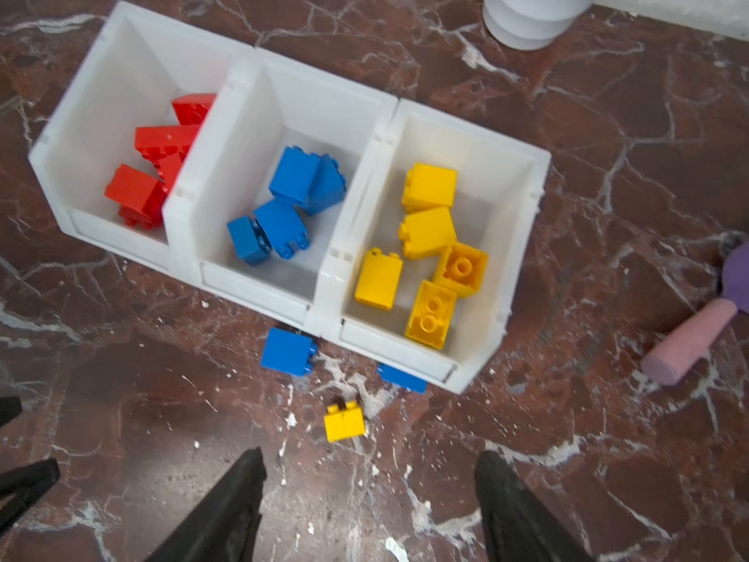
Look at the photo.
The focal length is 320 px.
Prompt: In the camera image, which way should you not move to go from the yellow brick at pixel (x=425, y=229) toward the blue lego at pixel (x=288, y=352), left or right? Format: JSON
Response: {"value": "right"}

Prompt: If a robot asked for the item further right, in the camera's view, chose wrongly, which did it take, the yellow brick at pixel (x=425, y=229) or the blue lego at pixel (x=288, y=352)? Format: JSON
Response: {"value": "the blue lego"}

